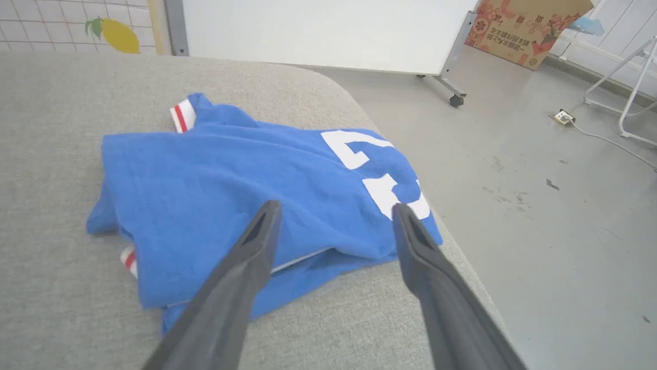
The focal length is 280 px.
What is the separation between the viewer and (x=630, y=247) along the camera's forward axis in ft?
2.63

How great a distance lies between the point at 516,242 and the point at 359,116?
2.077ft

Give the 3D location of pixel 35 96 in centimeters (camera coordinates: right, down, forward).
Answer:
(-25.8, -7.8, 22.8)

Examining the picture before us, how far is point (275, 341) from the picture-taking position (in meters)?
0.16

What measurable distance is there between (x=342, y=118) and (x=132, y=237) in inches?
9.87

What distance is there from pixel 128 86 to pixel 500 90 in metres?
1.67

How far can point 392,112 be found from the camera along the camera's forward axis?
105.3cm

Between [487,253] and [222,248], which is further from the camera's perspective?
[487,253]

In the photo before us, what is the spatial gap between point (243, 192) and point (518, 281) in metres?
0.71

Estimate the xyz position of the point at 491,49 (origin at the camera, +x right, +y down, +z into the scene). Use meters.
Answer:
(1.123, -0.932, 1.872)

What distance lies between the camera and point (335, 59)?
101.2cm

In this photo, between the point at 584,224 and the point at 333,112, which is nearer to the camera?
the point at 333,112

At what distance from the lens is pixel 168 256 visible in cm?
13.6

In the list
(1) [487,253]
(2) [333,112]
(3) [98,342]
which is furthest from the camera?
(1) [487,253]

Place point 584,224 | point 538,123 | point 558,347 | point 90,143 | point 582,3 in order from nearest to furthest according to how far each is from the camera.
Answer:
point 90,143 < point 558,347 < point 584,224 < point 538,123 < point 582,3

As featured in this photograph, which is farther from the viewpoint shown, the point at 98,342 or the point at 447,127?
the point at 447,127

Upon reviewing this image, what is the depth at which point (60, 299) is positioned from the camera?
0.14 meters

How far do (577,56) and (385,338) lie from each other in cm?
284.8

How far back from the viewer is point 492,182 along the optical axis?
0.88m

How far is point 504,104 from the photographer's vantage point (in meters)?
1.34

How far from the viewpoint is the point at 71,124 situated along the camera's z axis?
21.7cm

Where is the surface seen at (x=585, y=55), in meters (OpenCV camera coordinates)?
(1.944, -0.978, 2.011)

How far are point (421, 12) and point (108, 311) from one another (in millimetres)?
1179
